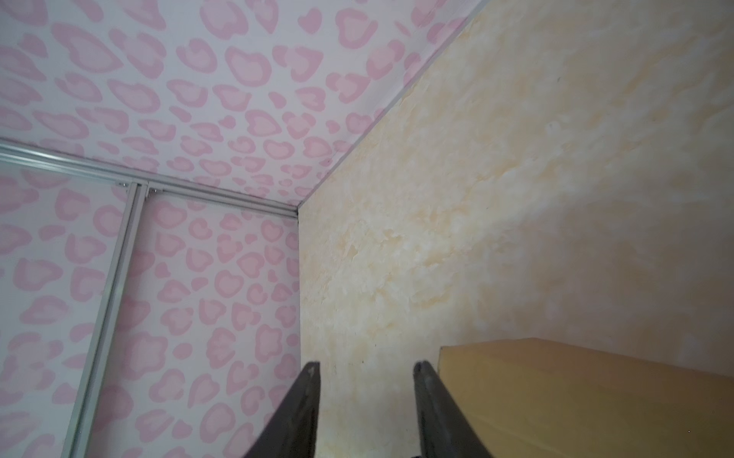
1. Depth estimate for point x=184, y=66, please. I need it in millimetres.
around 431 millimetres
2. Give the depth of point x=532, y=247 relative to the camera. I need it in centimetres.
around 27 centimetres
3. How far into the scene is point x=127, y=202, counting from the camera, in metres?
around 0.60 metres
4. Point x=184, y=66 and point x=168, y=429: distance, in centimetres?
around 67 centimetres
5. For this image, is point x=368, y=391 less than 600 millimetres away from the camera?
yep
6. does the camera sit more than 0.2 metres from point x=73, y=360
yep
